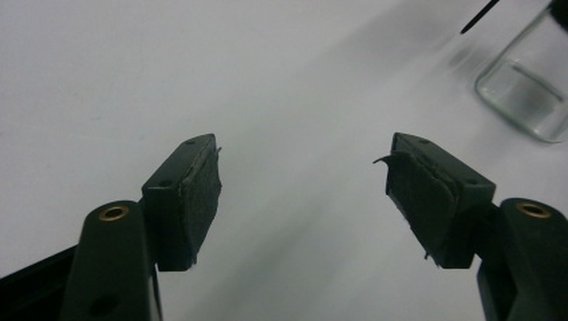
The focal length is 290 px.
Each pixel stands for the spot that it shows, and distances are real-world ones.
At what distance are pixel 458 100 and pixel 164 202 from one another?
0.740ft

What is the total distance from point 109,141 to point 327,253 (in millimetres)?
141

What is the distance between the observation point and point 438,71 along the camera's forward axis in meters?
0.231

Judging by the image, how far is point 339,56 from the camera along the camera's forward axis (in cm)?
22.6

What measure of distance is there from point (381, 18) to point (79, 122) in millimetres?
246

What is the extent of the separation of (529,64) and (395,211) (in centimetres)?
19.8

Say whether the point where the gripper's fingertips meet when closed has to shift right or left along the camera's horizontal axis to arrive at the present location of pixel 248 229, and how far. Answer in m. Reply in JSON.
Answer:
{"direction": "left", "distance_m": 0.024}

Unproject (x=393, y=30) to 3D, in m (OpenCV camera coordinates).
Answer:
(0.093, -0.112, 0.248)

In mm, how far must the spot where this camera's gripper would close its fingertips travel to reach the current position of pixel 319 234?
70

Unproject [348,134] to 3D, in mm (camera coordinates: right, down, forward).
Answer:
(43, -17, 193)

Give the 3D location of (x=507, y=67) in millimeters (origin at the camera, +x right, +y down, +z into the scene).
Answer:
(186, -78, 241)

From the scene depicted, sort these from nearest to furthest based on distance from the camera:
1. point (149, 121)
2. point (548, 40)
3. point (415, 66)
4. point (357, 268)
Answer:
1. point (357, 268)
2. point (149, 121)
3. point (415, 66)
4. point (548, 40)

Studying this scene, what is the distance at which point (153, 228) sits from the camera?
74mm

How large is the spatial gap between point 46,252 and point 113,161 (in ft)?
0.177

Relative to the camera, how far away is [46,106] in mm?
177

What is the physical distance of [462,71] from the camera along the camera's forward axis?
0.234 m

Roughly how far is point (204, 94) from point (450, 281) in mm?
185

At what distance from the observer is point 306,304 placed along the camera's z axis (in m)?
0.142

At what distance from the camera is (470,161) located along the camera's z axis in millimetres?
194

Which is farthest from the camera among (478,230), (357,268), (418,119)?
(418,119)

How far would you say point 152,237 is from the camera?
74mm

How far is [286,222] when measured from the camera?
160mm

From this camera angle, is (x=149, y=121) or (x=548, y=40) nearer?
(x=149, y=121)

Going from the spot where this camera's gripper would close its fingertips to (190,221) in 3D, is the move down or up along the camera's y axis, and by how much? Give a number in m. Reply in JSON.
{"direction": "down", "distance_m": 0.021}

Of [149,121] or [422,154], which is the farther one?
[149,121]

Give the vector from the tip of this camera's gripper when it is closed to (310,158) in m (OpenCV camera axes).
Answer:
(0.011, 0.003, 0.074)

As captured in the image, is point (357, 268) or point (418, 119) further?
point (418, 119)
